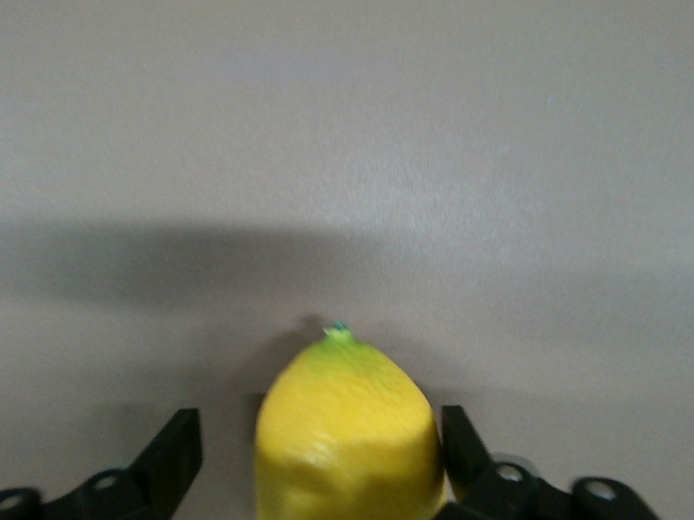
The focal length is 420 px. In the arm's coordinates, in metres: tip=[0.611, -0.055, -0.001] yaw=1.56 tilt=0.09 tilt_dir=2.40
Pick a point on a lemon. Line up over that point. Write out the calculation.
Lemon: at (347, 434)
Spot straight below the gripper: (322, 414)
Offset right in the image ≈ 0.007 m
Offset up in the image ≈ 0.013 m, ignoring height (the point only appears below the landing spot because of the viewpoint)
Image right, in the arm's axes = (cos(yaw), sin(yaw)) = (cos(1.56), sin(1.56)) = (0.011, 1.000)
Image up, in the arm's axes = (-sin(yaw), cos(yaw)) = (-1.000, 0.011)
Move = offset right × image right + offset up × image up = 0.007 × (0.011, 1.000) + 0.013 × (-1.000, 0.011) = (-0.013, 0.007) m
Goal = tip + move = (0.611, -0.055) + (-0.013, 0.007) = (0.598, -0.048) m
Distance to move = √((-0.013)² + 0.007²) = 0.015 m
Lined up before the move (within 0.02 m)? 0.015 < 0.02, so yes
